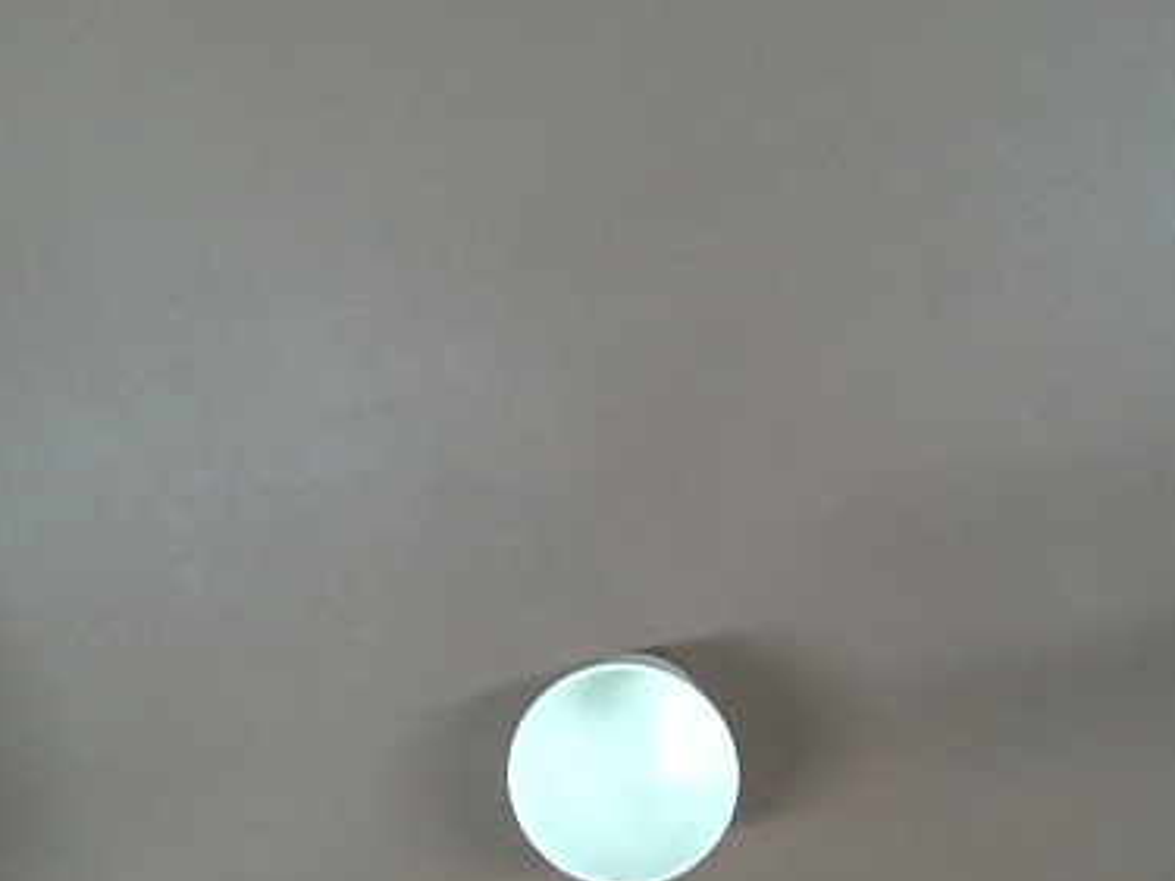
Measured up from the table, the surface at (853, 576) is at 0 centimeters.
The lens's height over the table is 48 centimeters.
